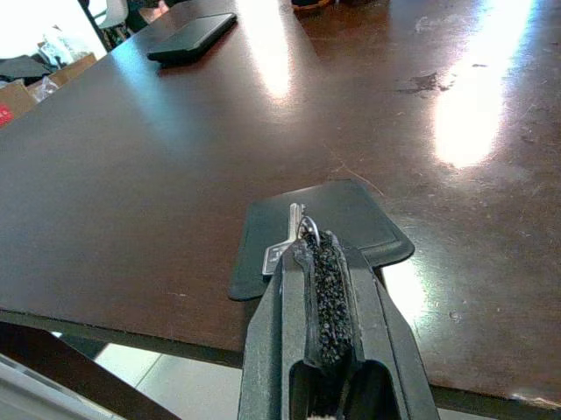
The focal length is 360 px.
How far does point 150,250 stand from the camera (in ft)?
0.62

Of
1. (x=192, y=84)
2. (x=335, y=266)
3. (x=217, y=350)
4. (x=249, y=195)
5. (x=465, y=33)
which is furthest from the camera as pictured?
(x=192, y=84)

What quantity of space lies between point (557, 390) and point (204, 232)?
0.15 m

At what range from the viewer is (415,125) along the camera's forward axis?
208 millimetres

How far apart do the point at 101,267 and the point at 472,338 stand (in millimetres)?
177

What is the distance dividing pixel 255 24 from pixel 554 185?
45.3 centimetres

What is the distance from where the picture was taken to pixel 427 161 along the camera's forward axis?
0.18 meters

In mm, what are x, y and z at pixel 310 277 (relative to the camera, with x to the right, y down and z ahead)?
(8, 17, 83)

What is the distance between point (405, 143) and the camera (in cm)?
19.7

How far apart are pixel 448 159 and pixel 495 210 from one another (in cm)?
4.0

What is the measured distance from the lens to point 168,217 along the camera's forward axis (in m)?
0.21

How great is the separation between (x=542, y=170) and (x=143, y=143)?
0.921ft

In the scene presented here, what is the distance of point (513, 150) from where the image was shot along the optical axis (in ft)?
0.56

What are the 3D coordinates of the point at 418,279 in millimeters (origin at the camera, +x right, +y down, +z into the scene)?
(53, 28, 133)

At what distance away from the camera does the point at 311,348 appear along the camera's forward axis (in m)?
0.07

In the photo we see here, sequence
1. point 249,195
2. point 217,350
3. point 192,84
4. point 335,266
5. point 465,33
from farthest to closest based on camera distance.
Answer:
point 192,84 > point 465,33 > point 249,195 > point 217,350 > point 335,266

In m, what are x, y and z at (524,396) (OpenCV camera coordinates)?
(0.070, 0.054, 0.099)

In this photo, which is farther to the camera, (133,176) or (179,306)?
(133,176)

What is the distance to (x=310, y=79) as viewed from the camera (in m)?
0.31

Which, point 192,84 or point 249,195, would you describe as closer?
point 249,195

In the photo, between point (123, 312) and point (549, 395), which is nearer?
point (549, 395)

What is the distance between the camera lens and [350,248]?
93 mm

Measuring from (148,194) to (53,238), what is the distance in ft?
0.21
